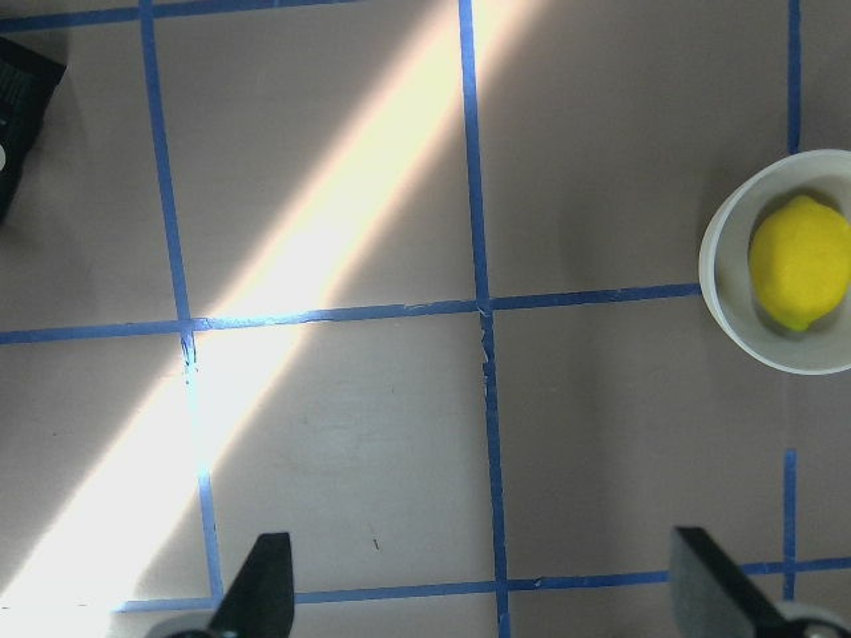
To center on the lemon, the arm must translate right.
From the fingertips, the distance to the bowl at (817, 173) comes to 41.4 centimeters.
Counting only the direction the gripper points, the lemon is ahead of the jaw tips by 27.9 centimeters.
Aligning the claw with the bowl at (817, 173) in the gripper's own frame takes 26.0 centimeters to the right and 13.0 centimeters up.
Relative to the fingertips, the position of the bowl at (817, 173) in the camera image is higher.
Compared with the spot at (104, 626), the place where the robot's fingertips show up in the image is higher.
